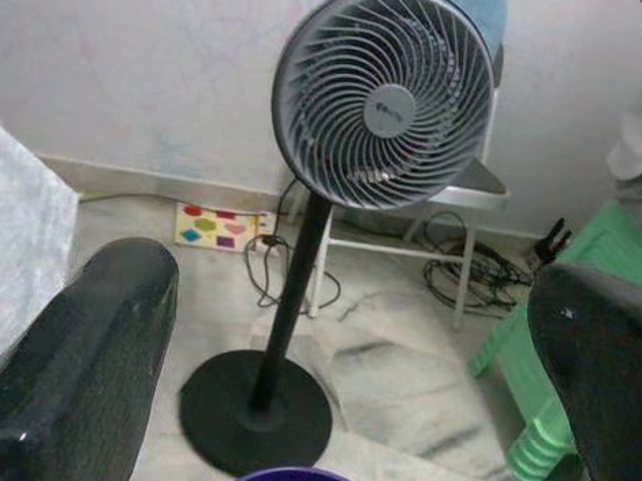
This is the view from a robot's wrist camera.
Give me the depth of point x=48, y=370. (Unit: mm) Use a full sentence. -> The distance between the lens and point x=48, y=370 is 61 mm.
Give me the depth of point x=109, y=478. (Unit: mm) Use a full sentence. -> The distance between the lens and point x=109, y=478 is 74 mm.
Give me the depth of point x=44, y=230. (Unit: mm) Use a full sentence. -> The distance between the lens and point x=44, y=230 is 305 mm.
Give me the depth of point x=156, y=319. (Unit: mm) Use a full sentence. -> The distance between the lens and point x=156, y=319 is 86 mm.
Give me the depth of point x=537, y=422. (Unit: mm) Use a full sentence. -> The distance between the lens and point x=537, y=422 is 1055 mm.
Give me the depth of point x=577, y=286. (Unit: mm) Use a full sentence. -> The distance between the lens and point x=577, y=286 is 88 mm.
